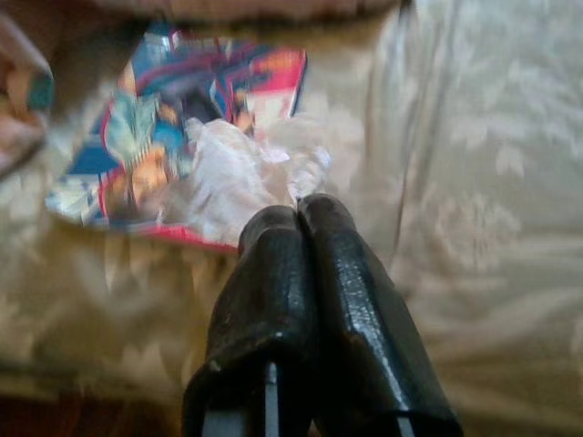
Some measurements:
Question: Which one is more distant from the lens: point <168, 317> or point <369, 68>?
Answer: point <369, 68>

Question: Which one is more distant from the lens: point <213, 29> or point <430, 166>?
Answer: point <213, 29>

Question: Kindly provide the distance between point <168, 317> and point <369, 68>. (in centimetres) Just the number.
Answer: 27.3

